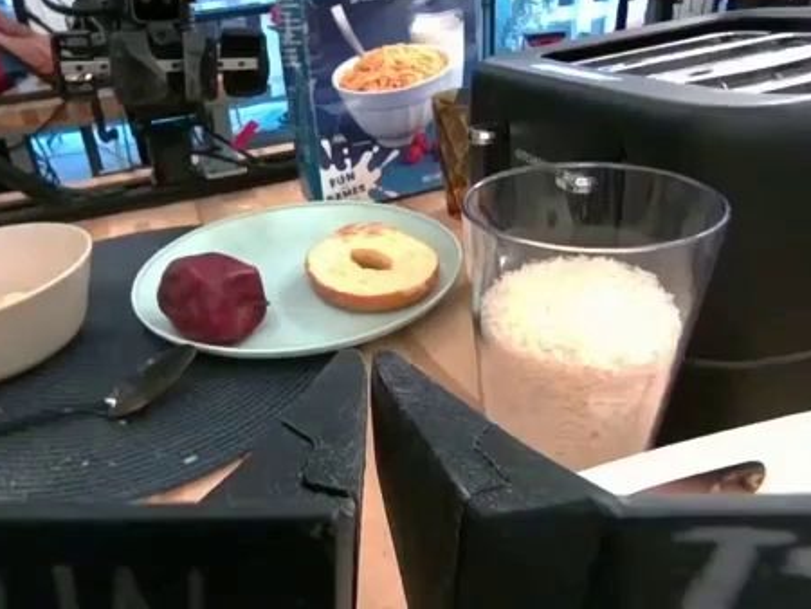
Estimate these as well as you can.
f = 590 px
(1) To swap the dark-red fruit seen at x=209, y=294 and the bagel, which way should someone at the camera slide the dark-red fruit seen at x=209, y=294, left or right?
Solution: right
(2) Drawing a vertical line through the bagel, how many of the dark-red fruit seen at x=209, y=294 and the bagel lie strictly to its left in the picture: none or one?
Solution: one
